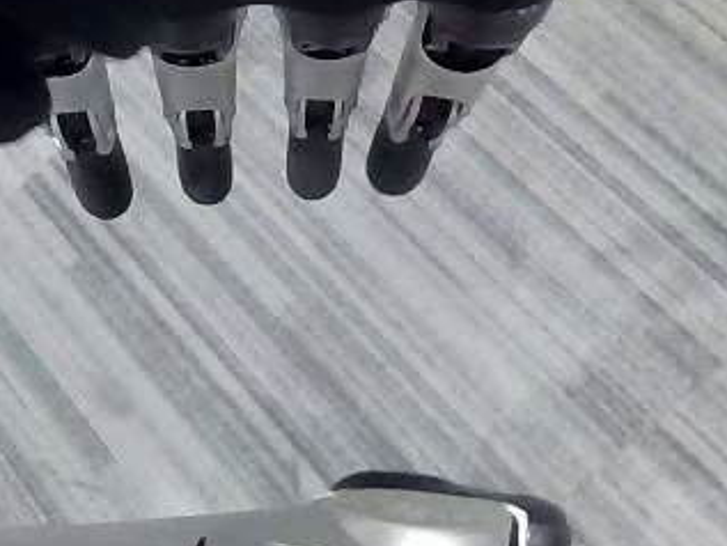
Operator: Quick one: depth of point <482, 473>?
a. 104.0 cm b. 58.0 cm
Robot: b
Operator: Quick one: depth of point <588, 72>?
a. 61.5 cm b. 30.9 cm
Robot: a
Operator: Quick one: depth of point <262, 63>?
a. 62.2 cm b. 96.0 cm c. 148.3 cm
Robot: a
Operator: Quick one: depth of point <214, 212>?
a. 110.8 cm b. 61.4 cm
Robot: b
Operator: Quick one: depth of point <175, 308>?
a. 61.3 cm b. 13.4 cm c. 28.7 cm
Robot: a
